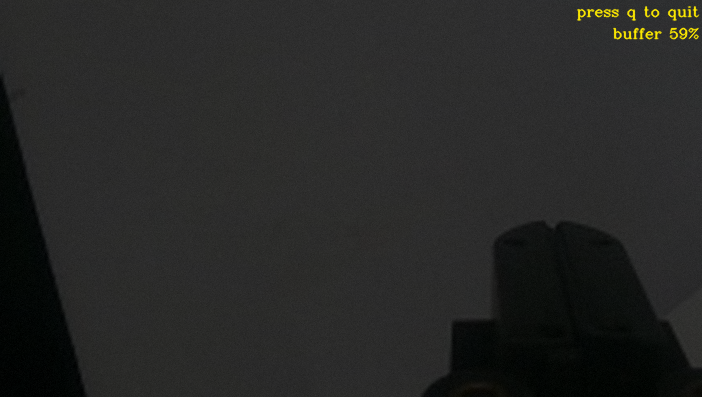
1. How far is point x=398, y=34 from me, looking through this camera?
about 0.253 meters
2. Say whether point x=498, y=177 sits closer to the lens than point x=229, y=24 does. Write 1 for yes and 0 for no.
1
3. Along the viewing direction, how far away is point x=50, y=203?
about 0.237 meters
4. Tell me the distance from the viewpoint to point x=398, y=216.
about 0.222 meters
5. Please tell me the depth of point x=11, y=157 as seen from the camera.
about 0.293 meters
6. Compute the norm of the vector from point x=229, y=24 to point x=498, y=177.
about 0.111 meters
